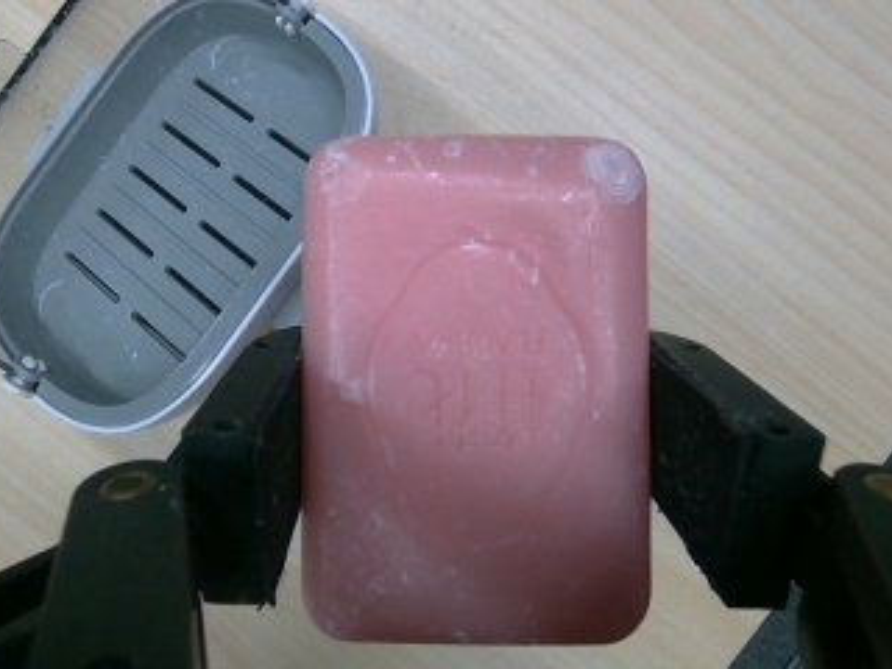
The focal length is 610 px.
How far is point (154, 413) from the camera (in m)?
0.159
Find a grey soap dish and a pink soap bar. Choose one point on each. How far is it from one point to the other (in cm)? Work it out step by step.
Grey soap dish: at (107, 241), depth ≈ 18.1 cm
Pink soap bar: at (478, 246), depth ≈ 8.3 cm
Gap across the image ≈ 10.3 cm
Depth gap = 18.1 − 8.3 = 9.8 cm
Straight-line distance = √(gap across the image² + depth gap²) = √(10.3² + 9.8²) = 14.2 cm
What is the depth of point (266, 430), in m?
0.072
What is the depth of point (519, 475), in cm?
8.3
